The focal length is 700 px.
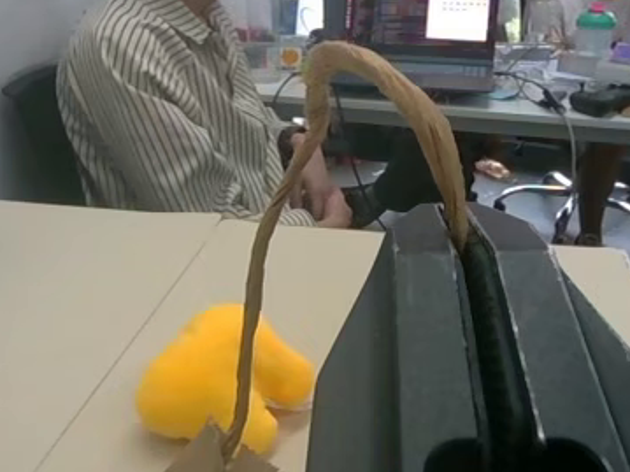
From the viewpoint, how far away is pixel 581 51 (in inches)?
57.69

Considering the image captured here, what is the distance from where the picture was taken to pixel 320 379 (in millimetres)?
73

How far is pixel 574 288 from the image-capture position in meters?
0.07

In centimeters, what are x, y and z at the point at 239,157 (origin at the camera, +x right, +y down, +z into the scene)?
(-13.3, -14.3, 123.5)

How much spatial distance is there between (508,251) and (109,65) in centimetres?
112.1

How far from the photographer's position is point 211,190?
1166 millimetres

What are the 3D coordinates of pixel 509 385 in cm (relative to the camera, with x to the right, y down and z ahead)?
(1.8, 1.4, 6.4)

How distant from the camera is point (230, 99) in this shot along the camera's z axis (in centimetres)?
121.5

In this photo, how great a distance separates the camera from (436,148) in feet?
0.30

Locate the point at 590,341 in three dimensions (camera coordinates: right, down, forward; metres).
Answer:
(0.027, 0.010, 0.067)

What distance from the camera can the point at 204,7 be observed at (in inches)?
45.19

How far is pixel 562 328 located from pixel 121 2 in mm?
1151

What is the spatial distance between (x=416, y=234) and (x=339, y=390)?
23 millimetres

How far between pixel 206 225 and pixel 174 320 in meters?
0.19

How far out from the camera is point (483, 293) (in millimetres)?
75

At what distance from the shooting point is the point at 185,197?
1.12m
